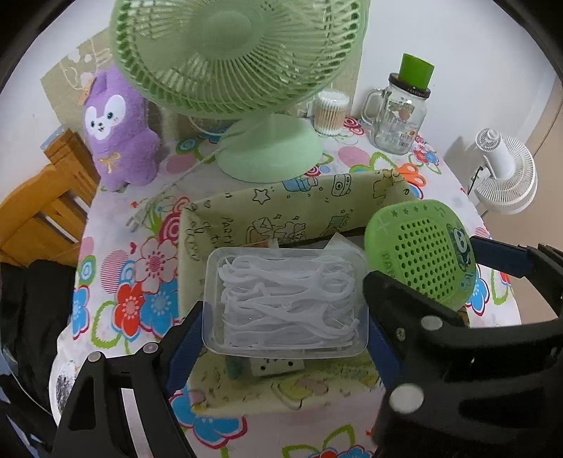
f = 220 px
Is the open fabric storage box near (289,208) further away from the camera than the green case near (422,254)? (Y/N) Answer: Y
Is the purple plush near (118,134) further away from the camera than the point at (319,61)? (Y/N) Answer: Y
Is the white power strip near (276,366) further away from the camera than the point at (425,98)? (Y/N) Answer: N
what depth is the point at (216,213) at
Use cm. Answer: About 16.5 centimeters
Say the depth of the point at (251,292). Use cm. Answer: About 11.0 centimeters
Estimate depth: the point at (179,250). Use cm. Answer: About 13.7 centimeters
